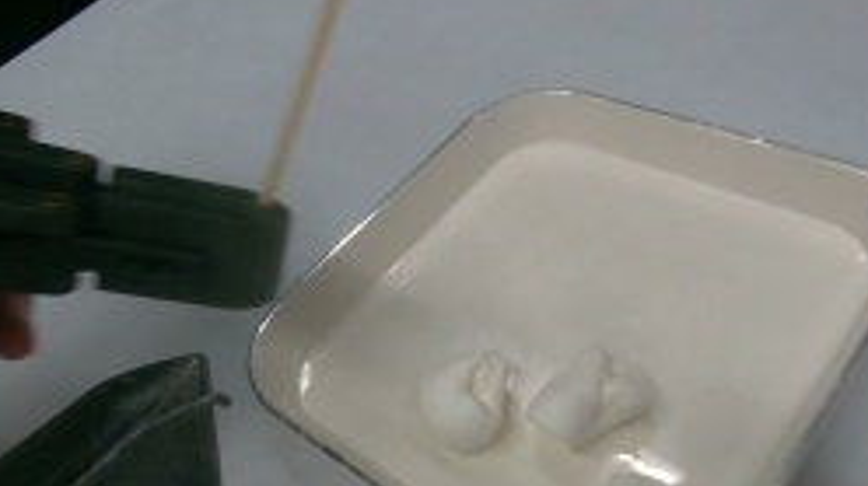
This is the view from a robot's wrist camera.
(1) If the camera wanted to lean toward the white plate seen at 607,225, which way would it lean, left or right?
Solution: right
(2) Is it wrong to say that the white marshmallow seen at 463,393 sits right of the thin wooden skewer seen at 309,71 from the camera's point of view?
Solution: no
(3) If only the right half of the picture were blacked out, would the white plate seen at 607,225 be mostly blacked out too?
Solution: yes
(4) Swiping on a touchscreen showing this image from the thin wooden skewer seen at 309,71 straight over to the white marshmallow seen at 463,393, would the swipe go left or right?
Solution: right
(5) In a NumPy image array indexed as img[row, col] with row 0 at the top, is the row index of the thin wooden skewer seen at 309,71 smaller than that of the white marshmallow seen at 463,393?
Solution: yes
